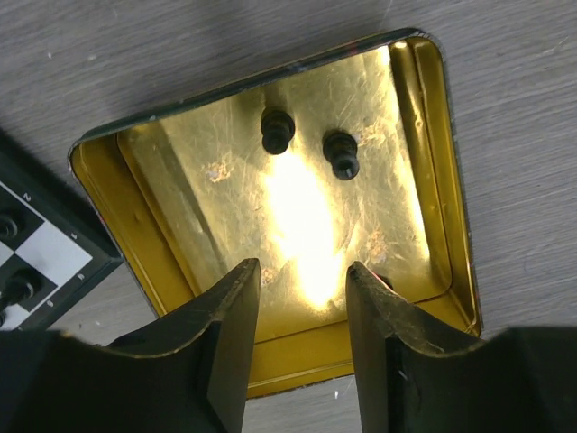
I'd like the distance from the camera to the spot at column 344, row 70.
20.3 cm
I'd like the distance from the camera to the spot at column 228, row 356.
9.0 cm
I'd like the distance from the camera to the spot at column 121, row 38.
20.5 cm
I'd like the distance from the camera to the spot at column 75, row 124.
22.4 cm
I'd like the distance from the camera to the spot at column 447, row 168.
19.3 cm
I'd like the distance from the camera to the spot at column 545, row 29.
19.4 cm
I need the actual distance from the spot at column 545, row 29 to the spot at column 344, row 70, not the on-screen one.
10.6 cm
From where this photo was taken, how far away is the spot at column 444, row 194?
22.2 cm
